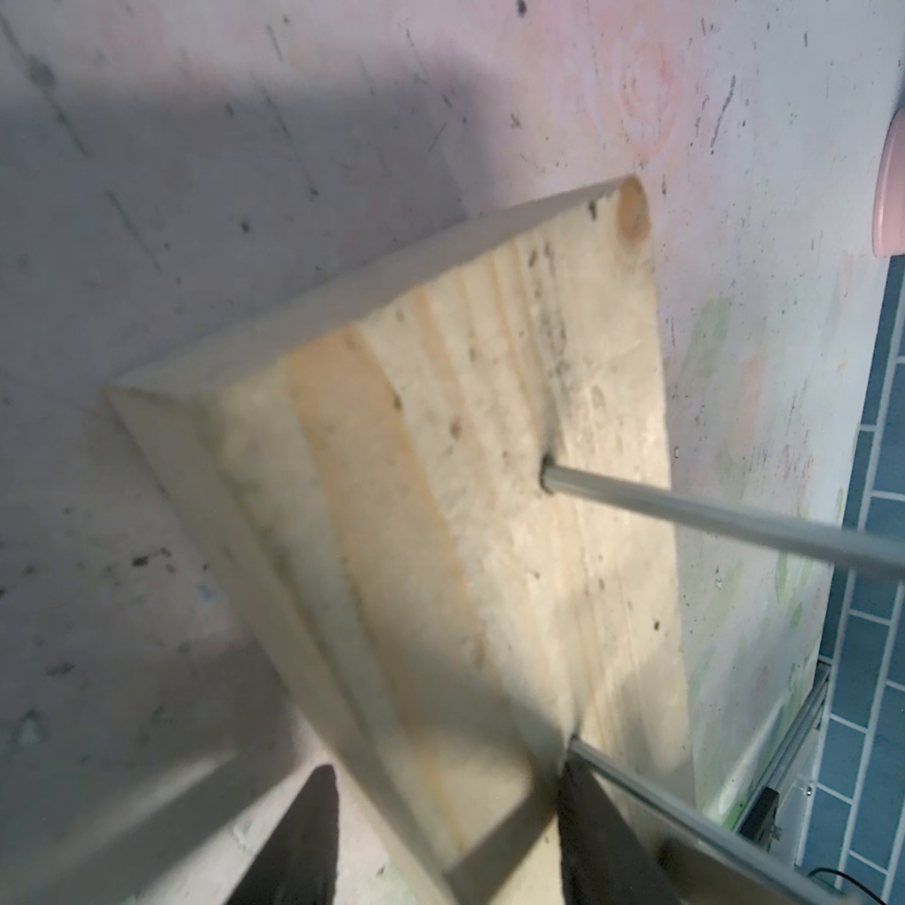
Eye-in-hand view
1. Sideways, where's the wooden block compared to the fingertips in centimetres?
0.2 centimeters to the right.
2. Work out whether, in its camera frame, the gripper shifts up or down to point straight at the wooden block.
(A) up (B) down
(A)
